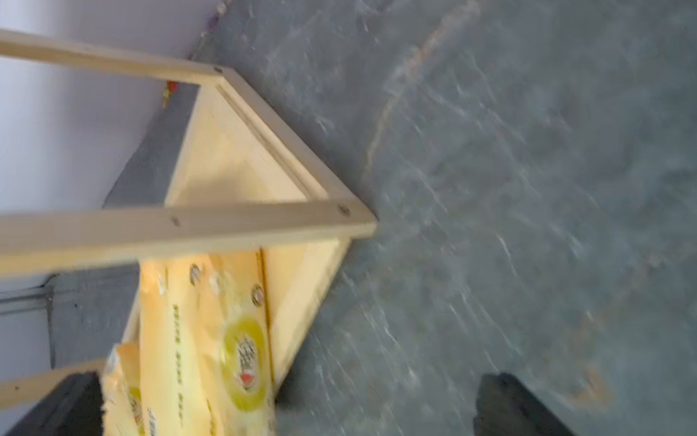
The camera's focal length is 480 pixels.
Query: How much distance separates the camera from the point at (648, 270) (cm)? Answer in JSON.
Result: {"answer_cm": 18.4}
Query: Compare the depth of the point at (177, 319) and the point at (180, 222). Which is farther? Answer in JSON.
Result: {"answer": "point at (177, 319)"}
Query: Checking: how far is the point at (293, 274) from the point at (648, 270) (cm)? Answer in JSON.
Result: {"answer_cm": 16.3}
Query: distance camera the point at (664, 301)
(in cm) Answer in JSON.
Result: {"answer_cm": 18.3}
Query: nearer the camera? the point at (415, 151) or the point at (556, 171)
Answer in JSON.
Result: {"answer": "point at (556, 171)"}
